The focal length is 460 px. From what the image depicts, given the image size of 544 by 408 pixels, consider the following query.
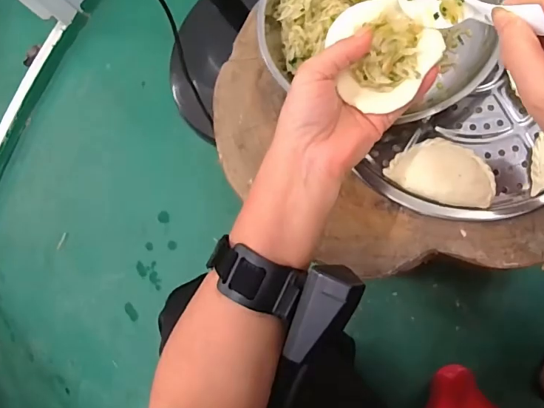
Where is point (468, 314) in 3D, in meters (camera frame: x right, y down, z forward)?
(0.308, 0.190, 0.679)

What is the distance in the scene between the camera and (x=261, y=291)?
11.53 inches

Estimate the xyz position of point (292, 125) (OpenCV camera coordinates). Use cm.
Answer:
(1.3, -5.0, 28.8)

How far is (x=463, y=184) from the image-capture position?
13.51 inches

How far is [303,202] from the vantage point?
295 millimetres

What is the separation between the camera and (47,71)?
108.0cm

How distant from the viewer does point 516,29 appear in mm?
181

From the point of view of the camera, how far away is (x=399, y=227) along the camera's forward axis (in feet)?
1.230

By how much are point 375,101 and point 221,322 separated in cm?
18.3

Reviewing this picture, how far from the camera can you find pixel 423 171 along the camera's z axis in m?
0.353

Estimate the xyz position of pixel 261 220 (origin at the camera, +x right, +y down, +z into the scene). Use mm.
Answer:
(-7, 10, 299)

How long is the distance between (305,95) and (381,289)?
0.517 meters

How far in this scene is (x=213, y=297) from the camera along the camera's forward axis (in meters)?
0.302

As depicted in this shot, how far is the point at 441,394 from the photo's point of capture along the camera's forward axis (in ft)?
1.974
